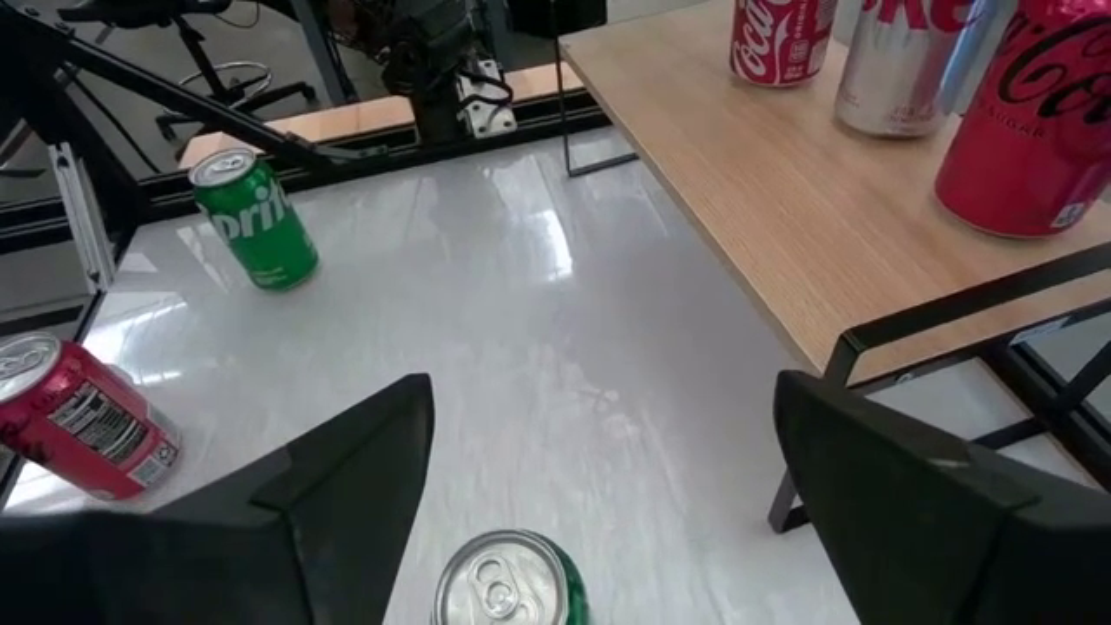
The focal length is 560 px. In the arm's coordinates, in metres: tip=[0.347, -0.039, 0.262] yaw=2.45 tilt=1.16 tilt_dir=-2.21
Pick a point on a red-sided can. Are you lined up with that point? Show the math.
Red-sided can: pixel (782, 26)
Going straight down, the gripper lands: below the picture
Error right in the picture ≈ 0.137 m
Error up in the picture ≈ 0.339 m
Picture right, in the arm's axes = (cos(yaw), sin(yaw)) = (cos(2.45), sin(2.45)) = (-0.770, 0.638)
Picture up, in the arm's axes = (-sin(yaw), cos(yaw)) = (-0.638, -0.770)
Move = error right * picture right + error up * picture up = 0.137 * (-0.770, 0.638) + 0.339 * (-0.638, -0.770) = (-0.322, -0.174) m
New position = tip + move = (0.347, -0.039) + (-0.322, -0.174) = (0.025, -0.213) m
Length of the move = sqrt((-0.322)^2 + (-0.174)^2) = 0.366 m
Lined up (within 0.02 m)? 0.366 >= 0.02, so no
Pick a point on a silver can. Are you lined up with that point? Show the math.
Silver can: pixel (908, 33)
Going straight down, the gripper lands: below the picture
Error right in the picture ≈ 0.180 m
Error up in the picture ≈ 0.261 m
Picture right, in the arm's axes = (cos(yaw), sin(yaw)) = (cos(2.45), sin(2.45)) = (-0.770, 0.638)
Picture up, in the arm's axes = (-sin(yaw), cos(yaw)) = (-0.638, -0.770)
Move = error right * picture right + error up * picture up = 0.180 * (-0.770, 0.638) + 0.261 * (-0.638, -0.770) = (-0.305, -0.086) m
New position = tip + move = (0.347, -0.039) + (-0.305, -0.086) = (0.042, -0.125) m
Length of the move = sqrt((-0.305)^2 + (-0.086)^2) = 0.317 m
Lined up (within 0.02 m)? 0.317 >= 0.02, so no
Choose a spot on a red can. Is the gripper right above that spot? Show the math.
Red can: pixel (82, 426)
Going straight down, the gripper lands: below the picture
Error right in the picture ≈ -0.329 m
Error up in the picture ≈ 0.134 m
Picture right, in the arm's axes = (cos(yaw), sin(yaw)) = (cos(2.45), sin(2.45)) = (-0.770, 0.638)
Picture up, in the arm's axes = (-sin(yaw), cos(yaw)) = (-0.638, -0.770)
Move = error right * picture right + error up * picture up = -0.329 * (-0.770, 0.638) + 0.134 * (-0.638, -0.770) = (0.168, -0.313) m
New position = tip + move = (0.347, -0.039) + (0.168, -0.313) = (0.515, -0.352) m
Length of the move = sqrt(0.168^2 + (-0.313)^2) = 0.355 m
Lined up (within 0.02 m)? 0.355 >= 0.02, so no
